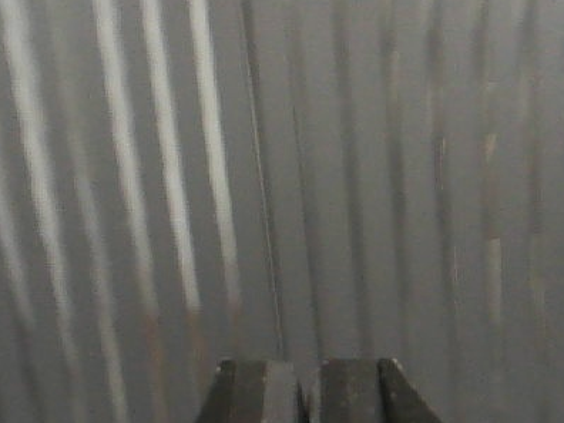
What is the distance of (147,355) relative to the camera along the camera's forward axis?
273mm

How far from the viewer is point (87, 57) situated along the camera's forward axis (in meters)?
0.259

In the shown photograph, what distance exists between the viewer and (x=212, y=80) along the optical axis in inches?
10.17

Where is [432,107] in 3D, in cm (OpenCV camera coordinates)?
(5.4, -3.7, 25.1)

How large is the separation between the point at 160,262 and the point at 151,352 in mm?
36

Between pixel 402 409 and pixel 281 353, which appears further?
pixel 281 353

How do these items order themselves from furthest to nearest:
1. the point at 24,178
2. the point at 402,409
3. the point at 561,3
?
the point at 24,178 → the point at 561,3 → the point at 402,409

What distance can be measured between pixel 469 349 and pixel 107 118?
0.159m

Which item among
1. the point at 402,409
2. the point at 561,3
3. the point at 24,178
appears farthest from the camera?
the point at 24,178

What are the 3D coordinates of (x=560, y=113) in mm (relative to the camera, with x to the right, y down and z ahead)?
(99, -35, 249)

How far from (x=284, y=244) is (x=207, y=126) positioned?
0.052m

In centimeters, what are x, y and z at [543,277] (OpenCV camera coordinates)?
(9.6, 2.4, 25.7)

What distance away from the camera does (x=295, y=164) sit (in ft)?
0.848

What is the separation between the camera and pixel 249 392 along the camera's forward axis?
0.100 metres

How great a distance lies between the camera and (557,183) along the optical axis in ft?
0.828

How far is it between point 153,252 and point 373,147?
0.091m

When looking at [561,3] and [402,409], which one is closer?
[402,409]

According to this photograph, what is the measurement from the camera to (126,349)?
0.274 metres

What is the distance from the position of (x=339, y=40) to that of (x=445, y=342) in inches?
4.65

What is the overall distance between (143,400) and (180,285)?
0.049 meters

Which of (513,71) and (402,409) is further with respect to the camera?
(513,71)

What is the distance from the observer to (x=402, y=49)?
249 millimetres

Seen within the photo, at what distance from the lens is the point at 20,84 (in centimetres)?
26.2
